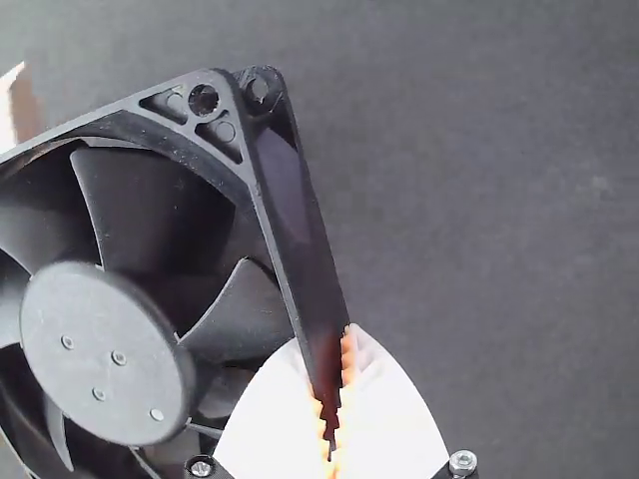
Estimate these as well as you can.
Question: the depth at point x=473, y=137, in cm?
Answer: 32.1 centimeters

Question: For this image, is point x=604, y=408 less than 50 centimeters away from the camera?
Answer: yes

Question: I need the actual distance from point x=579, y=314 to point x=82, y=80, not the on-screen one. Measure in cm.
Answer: 41.8 centimeters

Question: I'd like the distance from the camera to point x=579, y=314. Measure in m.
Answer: 0.309 meters

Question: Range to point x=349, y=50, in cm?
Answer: 33.8 centimeters

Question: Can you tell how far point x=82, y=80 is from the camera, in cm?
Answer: 40.0 centimeters

